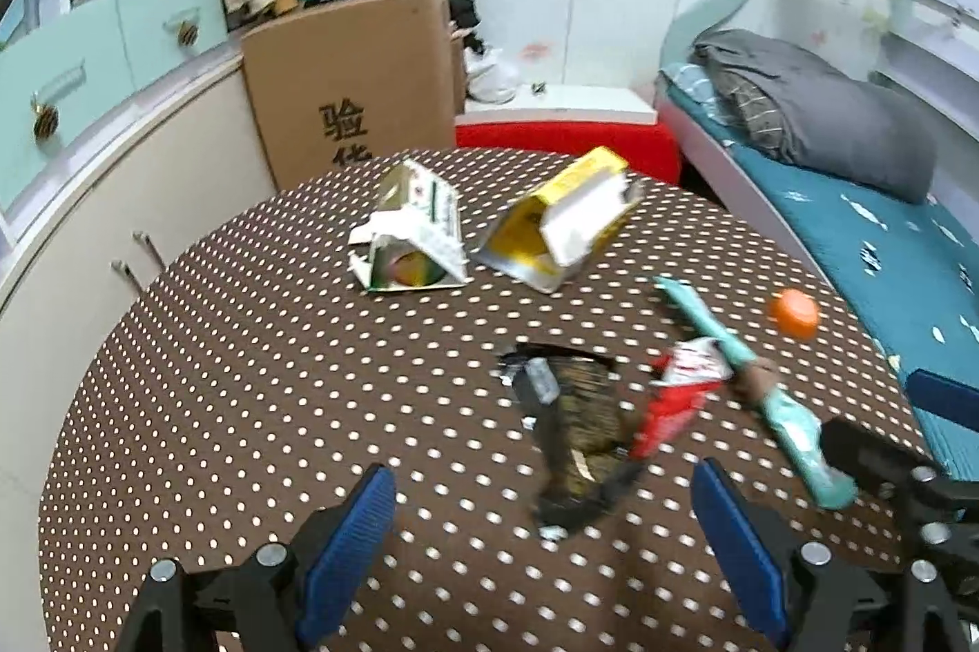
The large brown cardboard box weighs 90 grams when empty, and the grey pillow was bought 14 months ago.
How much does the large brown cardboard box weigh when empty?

The large brown cardboard box weighs 90 grams when empty.

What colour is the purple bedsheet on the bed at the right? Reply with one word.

Teal

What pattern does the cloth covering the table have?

It has small white dots on a brown background.

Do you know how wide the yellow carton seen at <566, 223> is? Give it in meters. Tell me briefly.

0.046 m wide.

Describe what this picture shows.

A gripper is over a round table holding torn open cartons, crumpled wrappers and a few other small items, with cabinets, a big cardboard box and a bed around it.

